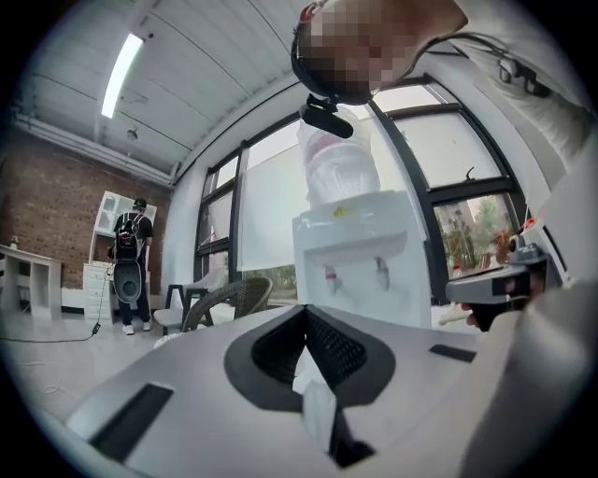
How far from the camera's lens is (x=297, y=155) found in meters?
1.323

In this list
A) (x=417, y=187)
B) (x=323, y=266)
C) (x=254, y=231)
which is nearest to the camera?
(x=323, y=266)

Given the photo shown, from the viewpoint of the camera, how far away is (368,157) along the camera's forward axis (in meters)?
0.402

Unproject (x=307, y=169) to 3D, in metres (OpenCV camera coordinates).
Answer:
(0.020, -0.245, 0.471)

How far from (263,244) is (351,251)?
3.648 ft

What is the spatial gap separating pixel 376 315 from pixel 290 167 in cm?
141.5

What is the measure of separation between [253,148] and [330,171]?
6.214 ft

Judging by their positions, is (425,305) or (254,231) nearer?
(425,305)

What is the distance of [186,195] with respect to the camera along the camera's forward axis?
1.759 meters

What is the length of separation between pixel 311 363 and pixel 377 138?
4.876 ft

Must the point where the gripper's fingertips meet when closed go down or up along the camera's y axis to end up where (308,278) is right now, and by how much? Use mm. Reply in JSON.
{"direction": "down", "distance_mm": 48}

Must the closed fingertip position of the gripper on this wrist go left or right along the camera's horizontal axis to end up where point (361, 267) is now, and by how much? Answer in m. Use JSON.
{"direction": "right", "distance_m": 0.131}

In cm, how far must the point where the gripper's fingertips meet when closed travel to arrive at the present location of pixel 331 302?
25.2

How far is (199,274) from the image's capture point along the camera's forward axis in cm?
172.6

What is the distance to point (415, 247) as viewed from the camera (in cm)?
24.9

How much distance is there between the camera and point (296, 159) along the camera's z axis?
1.317 meters

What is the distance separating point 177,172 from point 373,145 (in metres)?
3.254

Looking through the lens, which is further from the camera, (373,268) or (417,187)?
(417,187)

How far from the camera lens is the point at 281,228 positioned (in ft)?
4.114

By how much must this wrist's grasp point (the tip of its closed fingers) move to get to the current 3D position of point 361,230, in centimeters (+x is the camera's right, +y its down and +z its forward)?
(12.1, -7.2, 18.6)

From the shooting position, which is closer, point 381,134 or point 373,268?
point 373,268

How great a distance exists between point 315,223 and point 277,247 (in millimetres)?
938

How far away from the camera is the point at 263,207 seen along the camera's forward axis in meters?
1.397

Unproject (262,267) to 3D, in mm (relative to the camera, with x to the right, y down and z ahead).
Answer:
(-376, 274, 1281)

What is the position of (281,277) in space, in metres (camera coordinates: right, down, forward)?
(-0.175, 0.338, 1.176)

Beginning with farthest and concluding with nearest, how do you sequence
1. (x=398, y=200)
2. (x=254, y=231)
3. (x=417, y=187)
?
1. (x=254, y=231)
2. (x=417, y=187)
3. (x=398, y=200)

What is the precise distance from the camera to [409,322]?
0.236m
